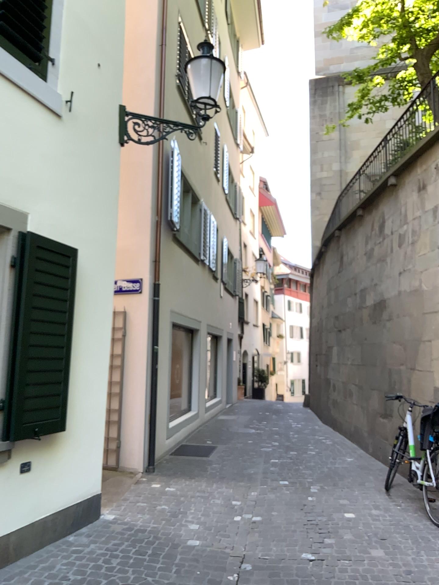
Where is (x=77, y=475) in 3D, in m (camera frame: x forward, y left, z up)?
(4.33, 1.26, -1.63)

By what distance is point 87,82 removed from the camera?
4.59 metres

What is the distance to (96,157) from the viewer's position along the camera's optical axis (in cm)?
480

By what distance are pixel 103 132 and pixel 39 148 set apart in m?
1.17

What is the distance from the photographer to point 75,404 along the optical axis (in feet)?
14.3

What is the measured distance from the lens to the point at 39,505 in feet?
12.6

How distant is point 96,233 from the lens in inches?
186

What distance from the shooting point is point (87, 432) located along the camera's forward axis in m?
4.50

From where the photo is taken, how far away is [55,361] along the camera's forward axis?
3.91 m

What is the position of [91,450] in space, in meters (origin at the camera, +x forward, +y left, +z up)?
(4.56, 1.19, -1.48)

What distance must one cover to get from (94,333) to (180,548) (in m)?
1.99

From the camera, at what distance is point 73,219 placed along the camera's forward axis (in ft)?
14.3

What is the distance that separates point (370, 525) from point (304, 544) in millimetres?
743

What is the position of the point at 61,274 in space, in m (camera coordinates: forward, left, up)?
(3.99, 1.29, 0.13)

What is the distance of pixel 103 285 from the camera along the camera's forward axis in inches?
189

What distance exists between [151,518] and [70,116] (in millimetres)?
3745
